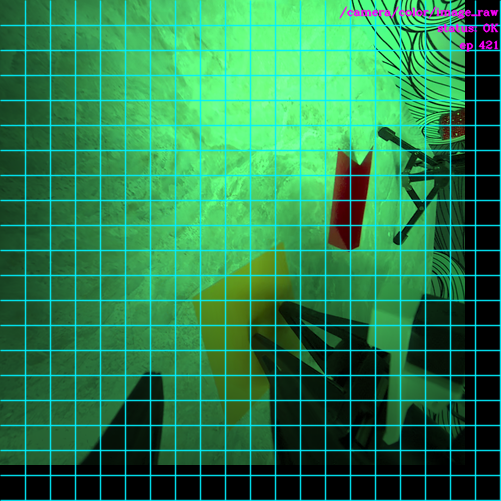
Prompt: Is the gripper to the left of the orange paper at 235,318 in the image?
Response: yes

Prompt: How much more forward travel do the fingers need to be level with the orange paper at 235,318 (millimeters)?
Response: roughly 111 mm

